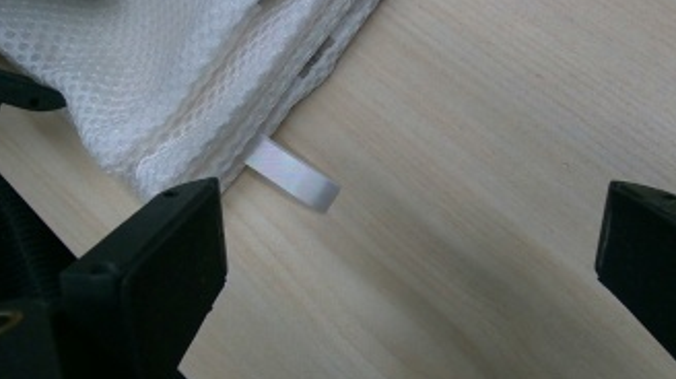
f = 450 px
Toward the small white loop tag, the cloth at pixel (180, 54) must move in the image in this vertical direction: down.
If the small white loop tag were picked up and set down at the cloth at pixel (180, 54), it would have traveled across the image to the left.
